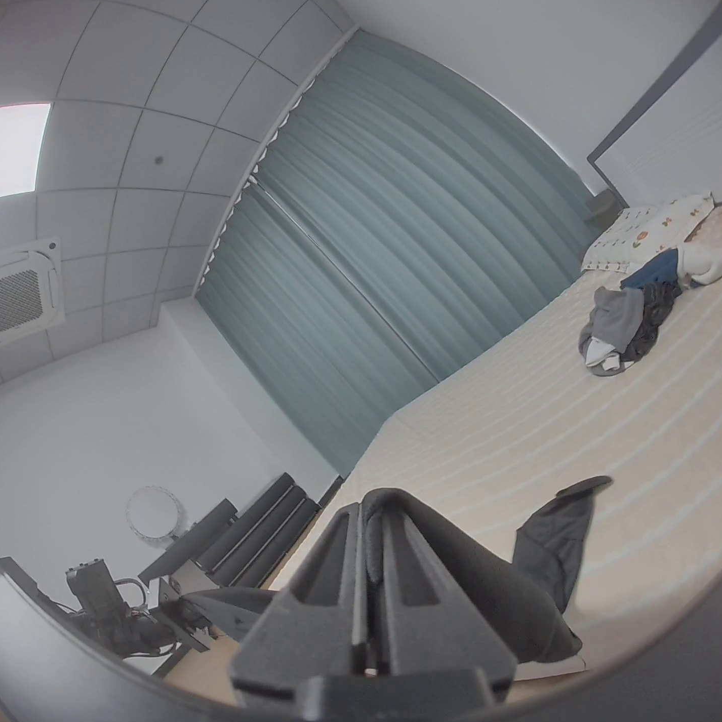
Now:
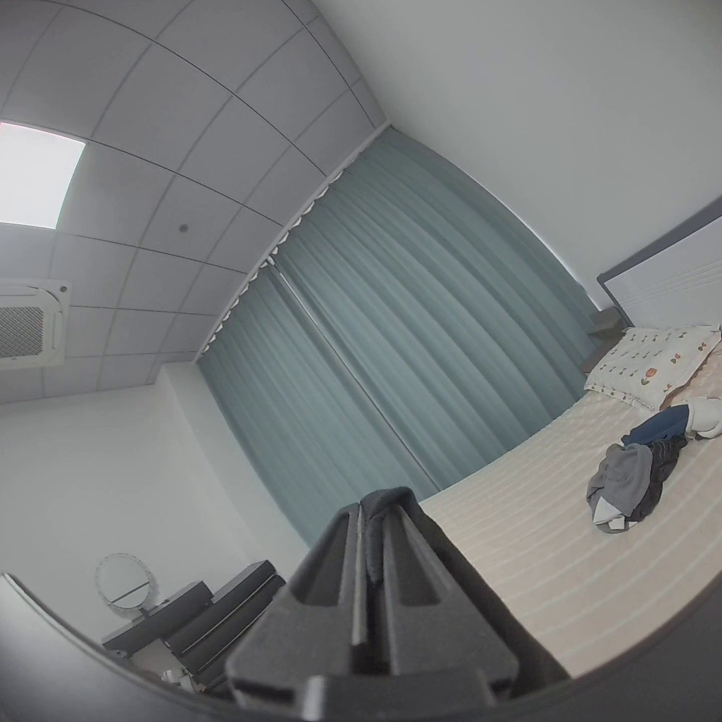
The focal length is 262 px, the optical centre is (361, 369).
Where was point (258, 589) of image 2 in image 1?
[279, 500]
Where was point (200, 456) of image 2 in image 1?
[211, 384]
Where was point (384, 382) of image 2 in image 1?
[378, 281]
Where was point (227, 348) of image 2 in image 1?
[222, 276]
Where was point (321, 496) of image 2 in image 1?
[329, 405]
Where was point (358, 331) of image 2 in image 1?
[347, 233]
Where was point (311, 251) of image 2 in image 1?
[292, 162]
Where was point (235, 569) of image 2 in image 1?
[256, 485]
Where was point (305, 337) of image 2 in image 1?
[296, 249]
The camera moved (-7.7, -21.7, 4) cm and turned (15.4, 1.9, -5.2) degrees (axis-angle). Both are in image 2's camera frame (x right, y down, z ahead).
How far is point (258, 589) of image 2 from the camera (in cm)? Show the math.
Match in image 1: (279, 500)
Lens distortion: too large to triangulate
Depth by eye ~ 186.9 cm
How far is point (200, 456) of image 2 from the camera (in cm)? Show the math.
Match in image 1: (211, 384)
Lens distortion: too large to triangulate
Depth by eye ~ 239.9 cm
